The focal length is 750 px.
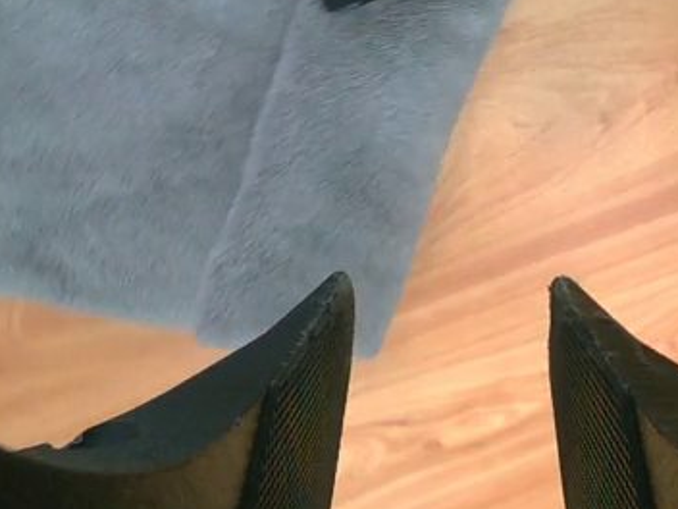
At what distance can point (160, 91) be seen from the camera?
0.695 feet

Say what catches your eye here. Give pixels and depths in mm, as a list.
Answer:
- grey towel [58,22]: 207 mm

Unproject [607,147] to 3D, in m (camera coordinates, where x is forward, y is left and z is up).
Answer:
(0.238, -0.089, 0.035)

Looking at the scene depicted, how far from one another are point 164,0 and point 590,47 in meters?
0.13

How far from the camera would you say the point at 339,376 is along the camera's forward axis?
131mm

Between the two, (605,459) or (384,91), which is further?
(384,91)

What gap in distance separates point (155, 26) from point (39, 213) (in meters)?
0.06

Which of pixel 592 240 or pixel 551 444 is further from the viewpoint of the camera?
pixel 551 444

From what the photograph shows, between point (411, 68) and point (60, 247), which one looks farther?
point (60, 247)

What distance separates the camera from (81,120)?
8.43 inches

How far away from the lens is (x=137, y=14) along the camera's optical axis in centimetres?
20.7

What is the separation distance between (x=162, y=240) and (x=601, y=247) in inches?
5.55

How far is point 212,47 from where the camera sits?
209 mm

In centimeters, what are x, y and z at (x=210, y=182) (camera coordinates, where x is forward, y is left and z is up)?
(22.3, 3.6, 2.1)

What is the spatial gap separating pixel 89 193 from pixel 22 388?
8.2cm

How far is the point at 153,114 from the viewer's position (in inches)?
8.43

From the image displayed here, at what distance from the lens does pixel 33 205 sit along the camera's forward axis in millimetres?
223

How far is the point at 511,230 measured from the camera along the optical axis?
247 millimetres
